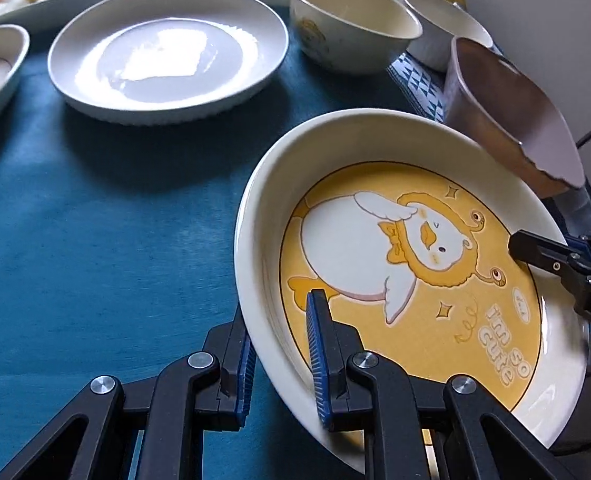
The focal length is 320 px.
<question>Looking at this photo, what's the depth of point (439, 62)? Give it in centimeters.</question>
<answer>That's 27.8 cm.</answer>
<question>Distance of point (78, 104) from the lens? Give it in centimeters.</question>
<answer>14.5 cm, roughly.</answer>
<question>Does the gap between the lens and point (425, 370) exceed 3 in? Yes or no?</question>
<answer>Yes.</answer>
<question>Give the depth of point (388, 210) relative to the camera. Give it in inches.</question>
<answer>Roughly 6.7 in from the viewpoint.</answer>
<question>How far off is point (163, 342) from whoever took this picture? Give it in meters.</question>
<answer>0.137 m from the camera.</answer>
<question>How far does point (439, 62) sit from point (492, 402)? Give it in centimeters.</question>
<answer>Approximately 32.6 cm.</answer>
